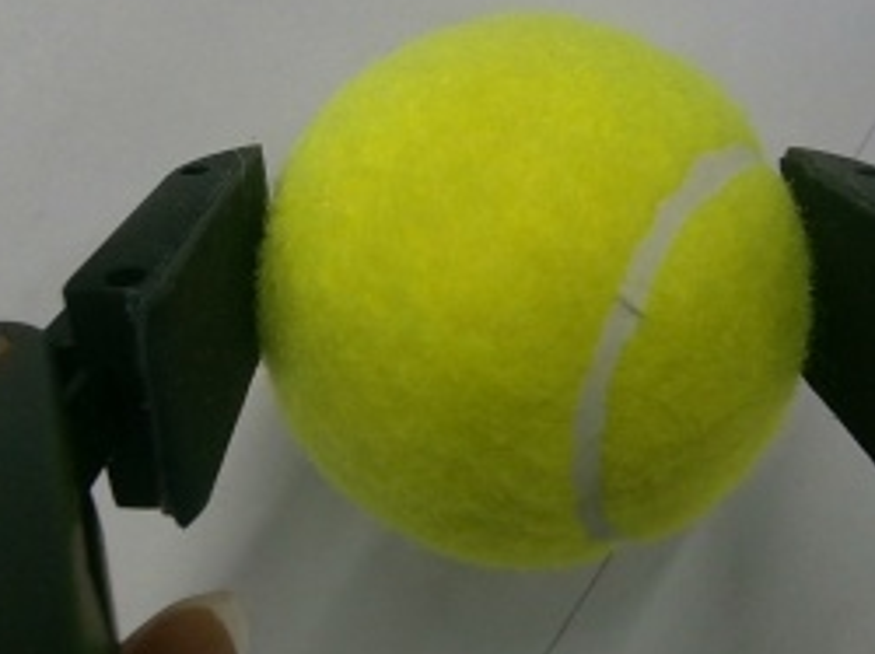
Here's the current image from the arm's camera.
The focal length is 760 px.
0.04 metres wide hole, the tennis ball pass or not
(yes/no)
No
